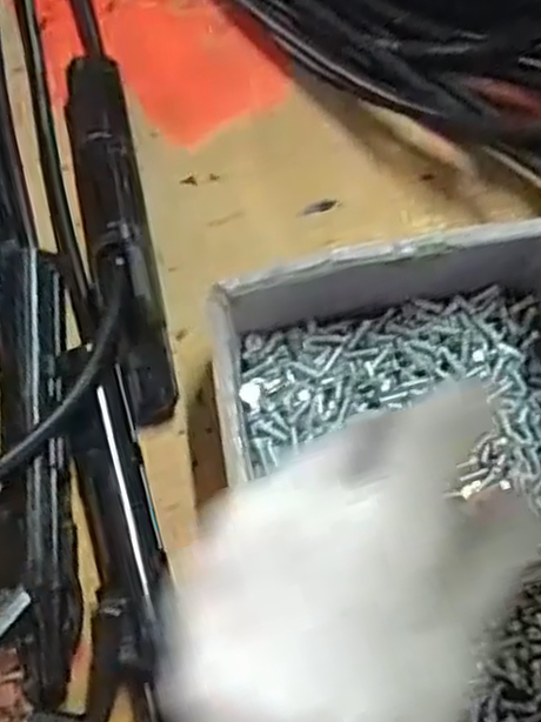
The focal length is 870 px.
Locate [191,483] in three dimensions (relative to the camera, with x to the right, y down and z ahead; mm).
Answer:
(-38, 60, 421)

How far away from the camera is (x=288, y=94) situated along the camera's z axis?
496mm

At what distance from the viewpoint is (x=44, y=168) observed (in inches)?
19.03

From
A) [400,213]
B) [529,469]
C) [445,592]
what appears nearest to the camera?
[445,592]

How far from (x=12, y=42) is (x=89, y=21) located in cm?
4.5

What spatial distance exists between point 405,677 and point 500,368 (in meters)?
0.229

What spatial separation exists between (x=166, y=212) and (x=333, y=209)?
0.293 feet

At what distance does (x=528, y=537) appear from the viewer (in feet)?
1.280

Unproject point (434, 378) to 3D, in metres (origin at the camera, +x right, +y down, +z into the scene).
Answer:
(0.081, 0.009, 0.430)

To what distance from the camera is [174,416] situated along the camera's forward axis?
43.4cm

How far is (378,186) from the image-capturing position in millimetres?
483

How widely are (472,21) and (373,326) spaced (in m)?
0.198

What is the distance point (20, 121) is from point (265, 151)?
0.443ft

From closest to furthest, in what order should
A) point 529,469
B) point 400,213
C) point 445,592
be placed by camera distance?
point 445,592, point 529,469, point 400,213

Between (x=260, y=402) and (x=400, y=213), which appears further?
(x=400, y=213)

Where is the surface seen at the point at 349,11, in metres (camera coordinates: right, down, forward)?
(0.045, -0.196, 0.508)

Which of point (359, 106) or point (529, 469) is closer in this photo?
point (529, 469)

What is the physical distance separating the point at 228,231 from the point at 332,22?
0.453ft

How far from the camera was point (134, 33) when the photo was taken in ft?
1.683

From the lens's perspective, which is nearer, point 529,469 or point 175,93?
point 529,469

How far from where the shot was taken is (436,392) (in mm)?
430

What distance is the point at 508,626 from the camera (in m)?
0.381

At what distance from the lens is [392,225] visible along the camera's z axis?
46.7 cm
